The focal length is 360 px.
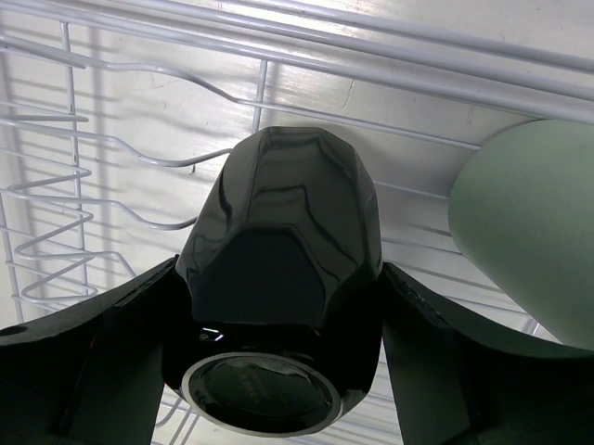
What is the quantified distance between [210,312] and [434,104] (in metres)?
0.160

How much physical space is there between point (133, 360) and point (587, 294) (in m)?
0.123

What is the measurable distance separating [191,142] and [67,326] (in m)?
0.167

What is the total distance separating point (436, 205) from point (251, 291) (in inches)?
5.96

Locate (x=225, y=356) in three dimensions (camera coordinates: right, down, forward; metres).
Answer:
(-0.019, 0.035, 0.096)

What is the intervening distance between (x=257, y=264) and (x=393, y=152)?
0.432 feet

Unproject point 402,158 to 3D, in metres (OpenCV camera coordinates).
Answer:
(0.060, -0.037, 0.206)

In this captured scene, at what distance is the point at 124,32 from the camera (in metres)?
0.204

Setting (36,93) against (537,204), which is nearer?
(537,204)

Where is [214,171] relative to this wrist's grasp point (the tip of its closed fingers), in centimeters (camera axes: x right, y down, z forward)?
(-4.5, -5.2, 8.1)

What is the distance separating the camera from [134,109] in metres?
0.223

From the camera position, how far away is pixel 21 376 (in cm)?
4.7

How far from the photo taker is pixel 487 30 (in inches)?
6.80

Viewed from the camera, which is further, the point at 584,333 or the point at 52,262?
the point at 52,262

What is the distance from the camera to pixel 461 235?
0.632 feet

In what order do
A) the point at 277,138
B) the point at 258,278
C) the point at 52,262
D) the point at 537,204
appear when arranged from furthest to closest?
the point at 52,262
the point at 277,138
the point at 537,204
the point at 258,278

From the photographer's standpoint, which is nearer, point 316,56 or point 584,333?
point 584,333

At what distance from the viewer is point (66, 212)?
265 millimetres

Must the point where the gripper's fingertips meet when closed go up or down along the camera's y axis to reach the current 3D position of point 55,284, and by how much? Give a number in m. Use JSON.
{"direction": "down", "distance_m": 0.032}

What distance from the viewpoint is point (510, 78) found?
0.589ft

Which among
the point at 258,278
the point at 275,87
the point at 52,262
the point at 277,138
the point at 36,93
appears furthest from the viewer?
the point at 52,262

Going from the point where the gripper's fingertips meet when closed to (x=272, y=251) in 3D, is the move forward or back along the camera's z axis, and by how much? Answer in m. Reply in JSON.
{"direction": "back", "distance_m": 0.043}

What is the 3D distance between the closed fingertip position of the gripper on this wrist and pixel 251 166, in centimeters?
4.3

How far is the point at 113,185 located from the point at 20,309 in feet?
0.572

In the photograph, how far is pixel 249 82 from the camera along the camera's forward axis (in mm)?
203

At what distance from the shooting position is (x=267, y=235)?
0.110 meters

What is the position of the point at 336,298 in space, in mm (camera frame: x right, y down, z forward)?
(11, 21, 101)
